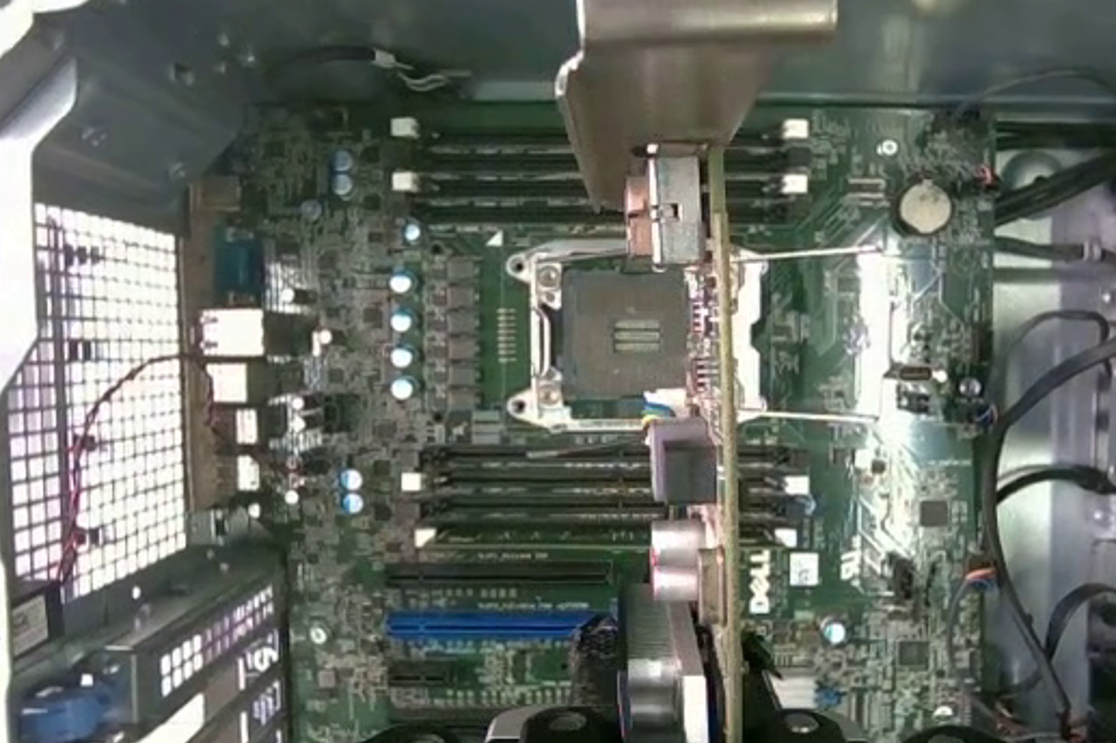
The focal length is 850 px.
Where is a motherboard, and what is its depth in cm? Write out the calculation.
Pixel: (450, 467)
Edges: (237, 438), (992, 413)
Apparent size = sqrt((992 - 237)^2 + (438 - 413)^2) = 755 px
Physical size ≈ 29.4 cm
Distance = focal length * physical size / apparent size = 850 * 29.4 / 755 = 33.1 cm
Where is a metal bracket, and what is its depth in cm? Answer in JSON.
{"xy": [685, 16], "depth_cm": 8.7}
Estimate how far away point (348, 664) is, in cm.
34.6
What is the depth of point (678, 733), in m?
0.109
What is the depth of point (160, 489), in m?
0.286
